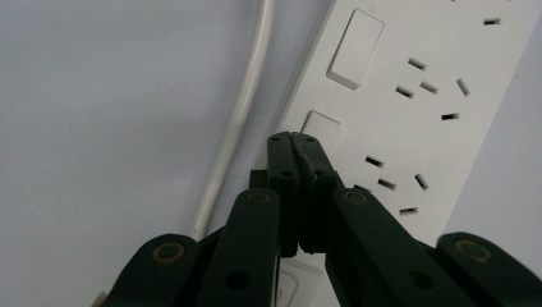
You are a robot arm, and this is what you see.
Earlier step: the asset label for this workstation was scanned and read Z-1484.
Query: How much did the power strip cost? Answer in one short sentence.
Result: The photo can't show what the power strip cost.
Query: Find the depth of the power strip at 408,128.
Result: 5 inches.
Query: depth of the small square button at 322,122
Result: 4 inches.
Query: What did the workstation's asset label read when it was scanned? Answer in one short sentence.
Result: The asset label read Z-1484.
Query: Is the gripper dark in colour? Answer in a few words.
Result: Yes, it is dark.
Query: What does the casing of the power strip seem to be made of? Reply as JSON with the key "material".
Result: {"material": "plastic"}
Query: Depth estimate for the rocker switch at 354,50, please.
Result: 4 inches.
